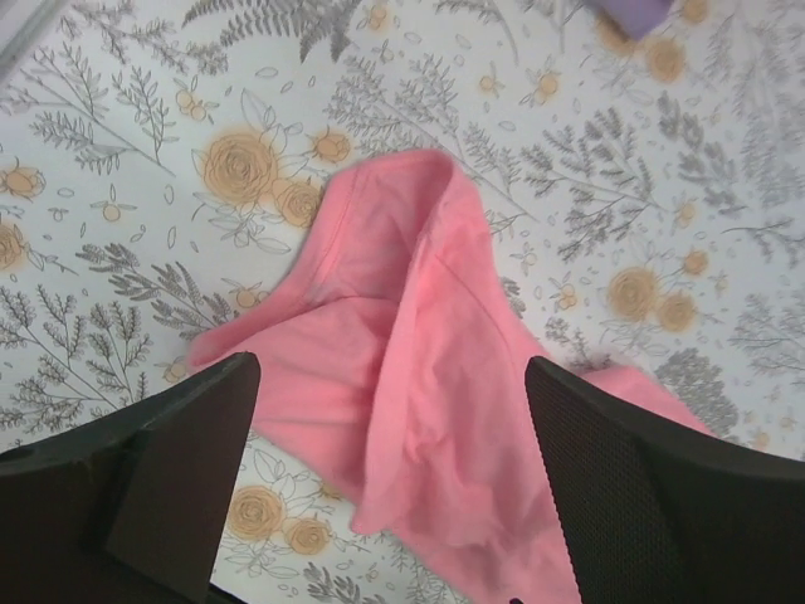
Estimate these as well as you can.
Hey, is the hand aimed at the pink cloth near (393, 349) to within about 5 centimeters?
no

